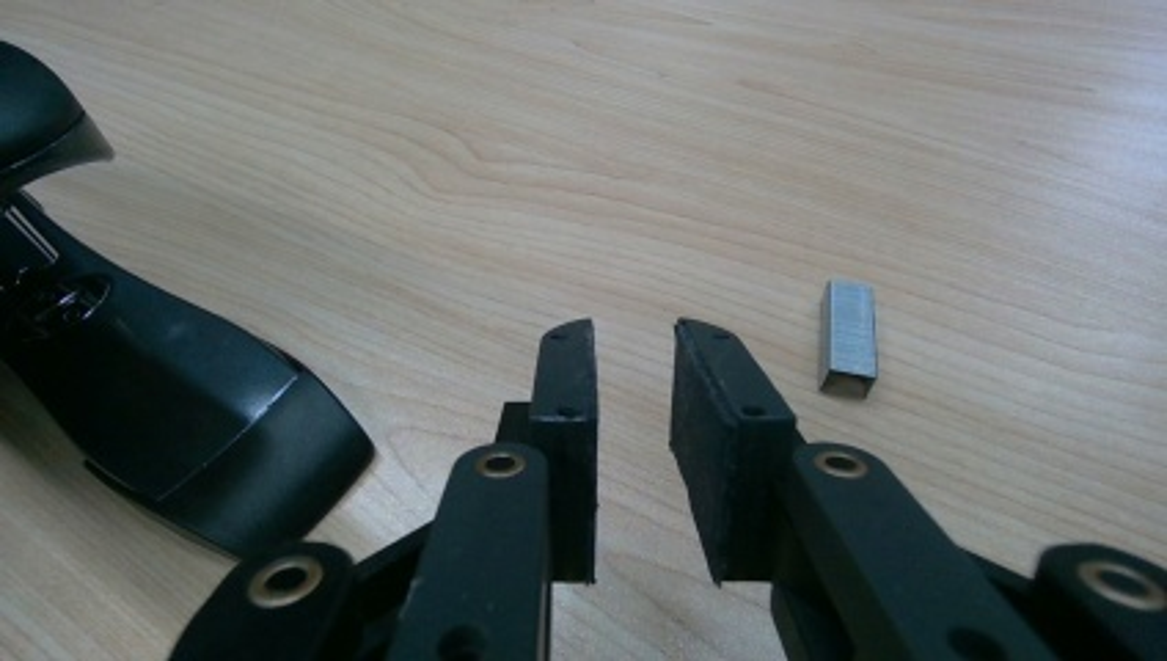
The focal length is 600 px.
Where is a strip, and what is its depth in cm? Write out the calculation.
Location: (849, 340)
Opposite edges: (821, 338), (876, 338)
Size in pixels = 876 - 821 = 55 px
Physical size ≈ 1.4 cm
Distance from the camera = focal length * physical size / size in pixels = 600 * 1.4 / 55 = 15.3 cm
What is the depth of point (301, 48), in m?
0.317
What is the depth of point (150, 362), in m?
0.161
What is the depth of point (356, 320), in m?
0.188
